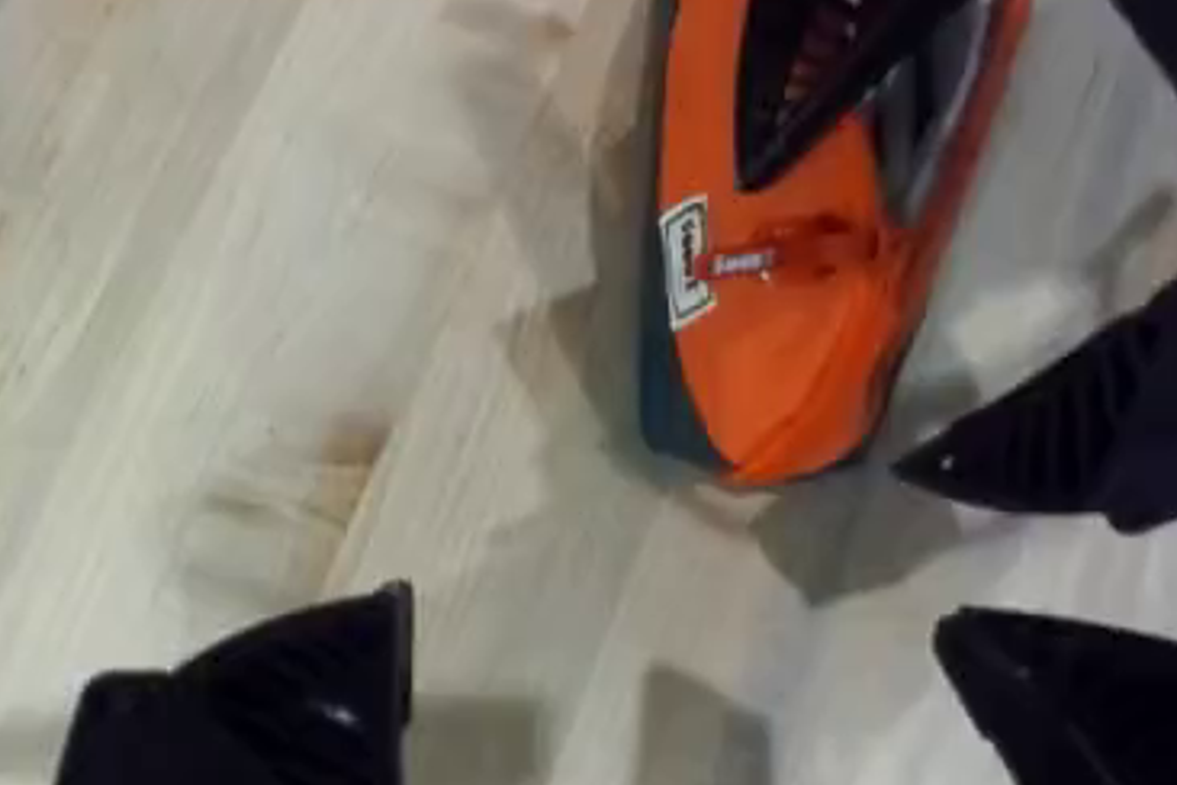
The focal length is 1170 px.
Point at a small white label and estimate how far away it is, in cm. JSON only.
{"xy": [686, 223], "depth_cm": 36.0}
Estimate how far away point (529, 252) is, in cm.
40.5
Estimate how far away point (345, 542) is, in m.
0.38
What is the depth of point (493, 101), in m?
0.41
